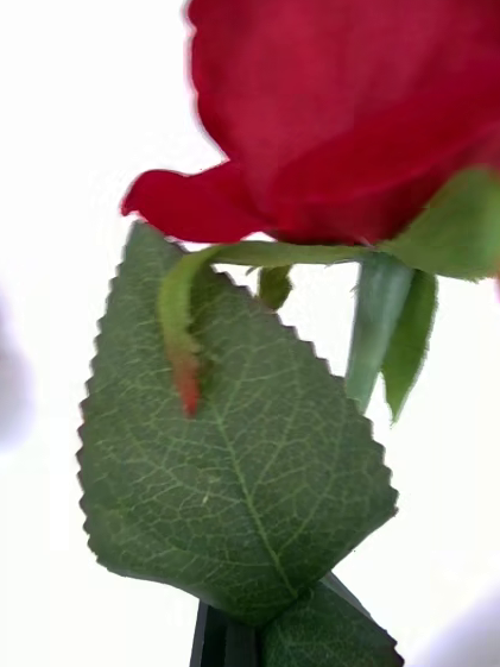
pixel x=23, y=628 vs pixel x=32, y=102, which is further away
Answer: pixel x=23, y=628
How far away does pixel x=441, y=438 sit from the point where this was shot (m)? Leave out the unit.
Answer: 0.247
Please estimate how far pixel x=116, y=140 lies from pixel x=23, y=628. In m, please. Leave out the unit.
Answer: 0.305
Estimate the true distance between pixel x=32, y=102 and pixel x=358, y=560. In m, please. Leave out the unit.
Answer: 0.309
